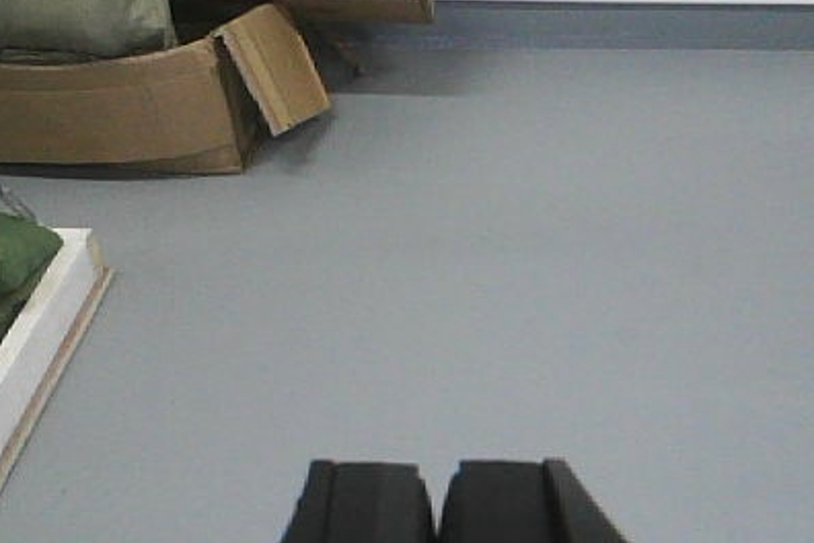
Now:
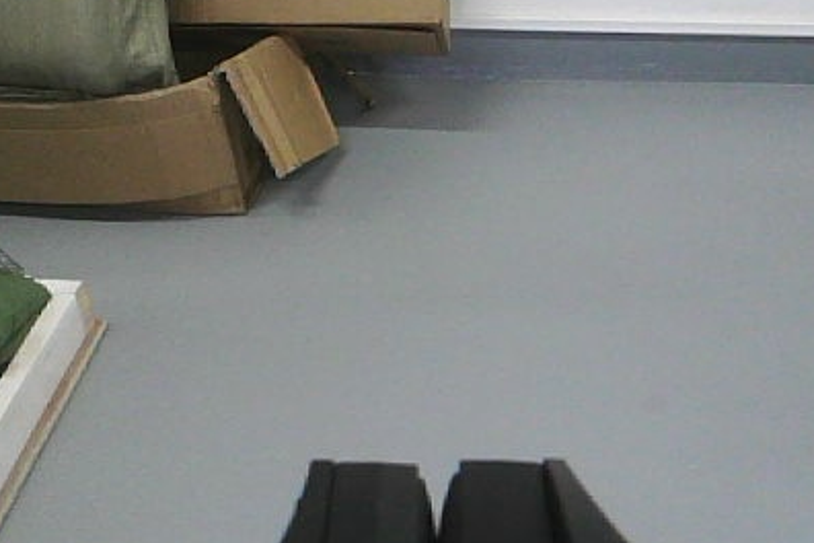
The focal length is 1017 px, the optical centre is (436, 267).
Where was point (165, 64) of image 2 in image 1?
[165, 28]
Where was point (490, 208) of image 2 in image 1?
[473, 165]
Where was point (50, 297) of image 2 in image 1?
[62, 243]
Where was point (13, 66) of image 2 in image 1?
[22, 30]
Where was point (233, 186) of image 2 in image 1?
[230, 145]
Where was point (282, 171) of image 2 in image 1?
[277, 130]
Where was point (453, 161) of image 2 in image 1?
[438, 123]
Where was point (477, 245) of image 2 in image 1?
[462, 198]
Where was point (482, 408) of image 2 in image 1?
[466, 341]
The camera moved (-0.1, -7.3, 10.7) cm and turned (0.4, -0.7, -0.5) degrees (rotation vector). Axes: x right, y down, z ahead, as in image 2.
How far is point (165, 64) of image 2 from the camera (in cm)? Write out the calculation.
In image 1: (165, 28)
Lens distortion: small
With the camera's turn undone = (165, 28) rotated by (-0.4, 0.7, 0.5) degrees = (181, 34)
Disparity in y = 34 − 64 = -30 px
Pixels from centre = 34 − 267 = -233 px
Depth = (focal length × move down − pixels from centre × move ahead) ÷ disparity = (1017 × (-7.3) − (-233) × 10.7) ÷ (-30) = (-7424.1 − (-2493.1)) ÷ (-30) = -4931 ÷ (-30) = 164.4 cm
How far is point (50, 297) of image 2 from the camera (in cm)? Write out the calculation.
In image 1: (62, 243)
Lens distortion: small
With the camera's turn undone = (62, 243) rotated by (-0.4, 0.7, 0.5) degrees = (76, 247)
Disparity in y = 247 − 297 = -50 px
Pixels from centre = 247 − 267 = -20 px
Depth = (focal length × move down − pixels from centre × move ahead) ÷ disparity = (1017 × (-7.3) − (-20) × 10.7) ÷ (-50) = (-7424.1 − (-214)) ÷ (-50) = -7210.1 ÷ (-50) = 144.2 cm
